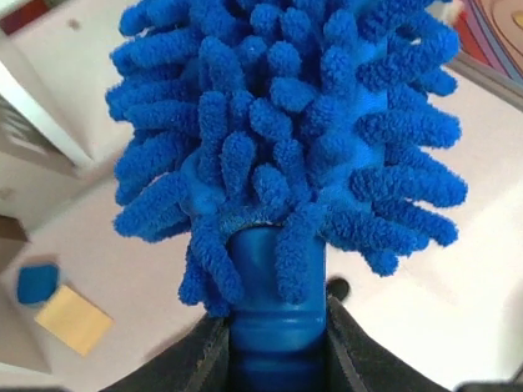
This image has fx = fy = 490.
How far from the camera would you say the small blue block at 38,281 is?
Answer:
Depth: 0.567 meters.
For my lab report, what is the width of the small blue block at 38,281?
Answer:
Approximately 0.045 meters.
